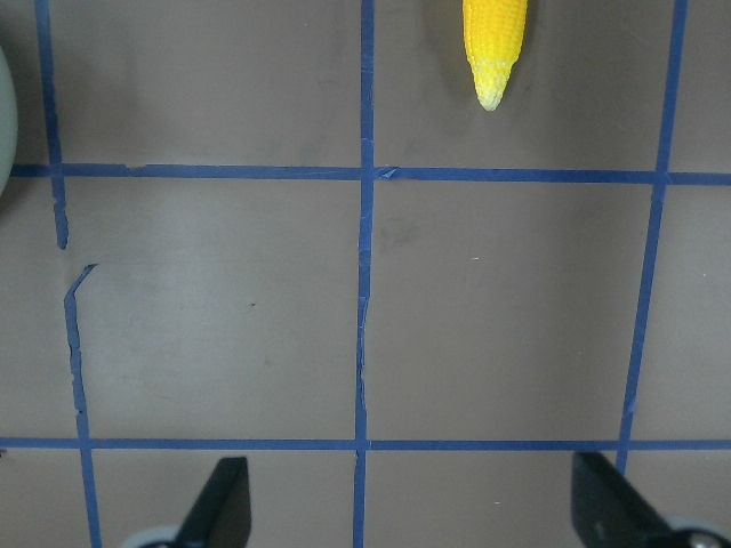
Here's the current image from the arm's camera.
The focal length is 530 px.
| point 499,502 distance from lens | 19.4 in. |
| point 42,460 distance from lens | 18.6 in. |
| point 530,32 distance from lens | 15.8 in. |
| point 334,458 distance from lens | 18.8 in. |
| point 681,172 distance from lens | 16.8 in. |
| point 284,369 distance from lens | 18.1 in. |
